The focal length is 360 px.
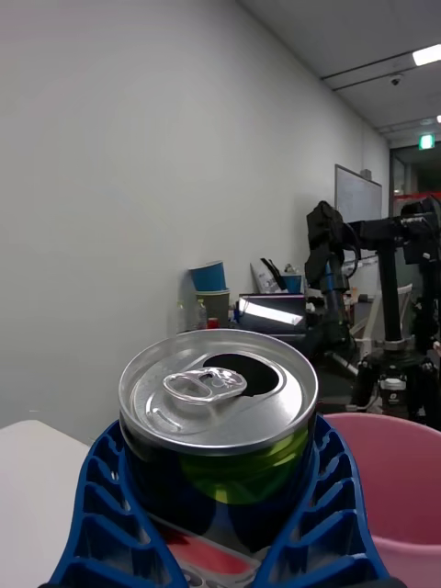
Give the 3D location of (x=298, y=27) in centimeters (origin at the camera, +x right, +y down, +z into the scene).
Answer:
(63.3, -209.8, 276.7)

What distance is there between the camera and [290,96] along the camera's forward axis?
2.958 metres

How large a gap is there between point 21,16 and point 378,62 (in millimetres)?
3324

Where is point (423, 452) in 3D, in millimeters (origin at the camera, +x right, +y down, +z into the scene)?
(186, 140, 321)

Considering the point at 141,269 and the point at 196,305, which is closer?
the point at 141,269

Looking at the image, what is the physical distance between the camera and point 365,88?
388.6cm

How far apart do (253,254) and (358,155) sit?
2.908m

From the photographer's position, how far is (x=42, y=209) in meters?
1.353

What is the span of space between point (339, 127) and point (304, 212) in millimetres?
1408

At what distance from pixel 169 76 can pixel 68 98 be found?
25.77 inches

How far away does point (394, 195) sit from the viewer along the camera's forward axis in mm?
6253

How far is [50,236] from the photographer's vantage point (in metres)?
1.383

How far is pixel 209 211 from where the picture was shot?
216.5cm

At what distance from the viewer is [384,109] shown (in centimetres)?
450.7

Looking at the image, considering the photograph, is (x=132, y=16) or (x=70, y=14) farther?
(x=132, y=16)

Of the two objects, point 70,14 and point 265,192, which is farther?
point 265,192

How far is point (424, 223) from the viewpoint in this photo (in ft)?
2.246
